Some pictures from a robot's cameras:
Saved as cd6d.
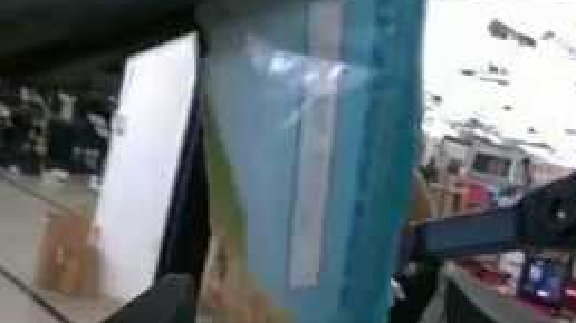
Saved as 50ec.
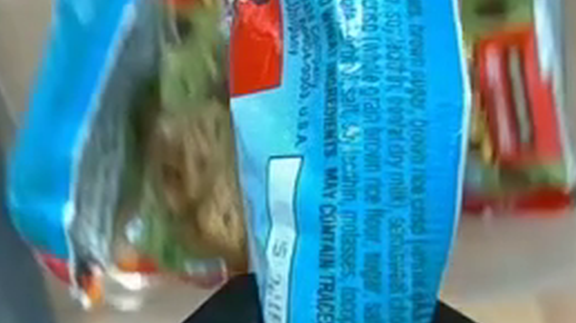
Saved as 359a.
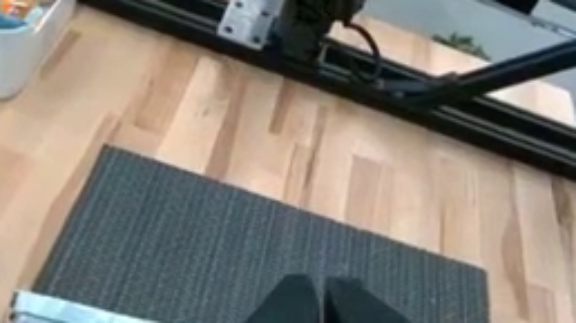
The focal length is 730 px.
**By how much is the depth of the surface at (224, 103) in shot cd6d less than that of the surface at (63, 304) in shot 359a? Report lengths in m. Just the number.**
0.35

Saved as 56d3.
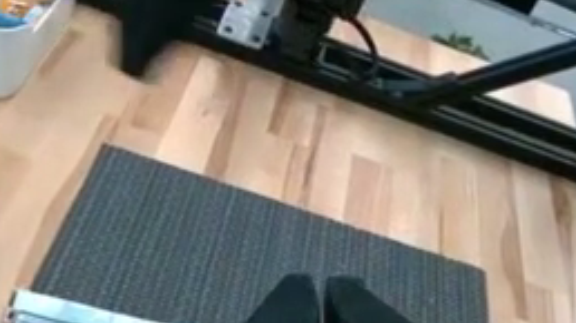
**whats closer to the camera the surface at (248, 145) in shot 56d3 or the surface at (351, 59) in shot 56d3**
surface at (248, 145) in shot 56d3

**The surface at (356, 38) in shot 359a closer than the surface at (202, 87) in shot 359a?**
No.

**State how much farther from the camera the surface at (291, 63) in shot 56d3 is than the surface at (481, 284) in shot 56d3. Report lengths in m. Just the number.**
0.12

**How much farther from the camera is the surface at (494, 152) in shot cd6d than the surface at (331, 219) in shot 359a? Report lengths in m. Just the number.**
3.74

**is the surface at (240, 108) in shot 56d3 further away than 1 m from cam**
No.

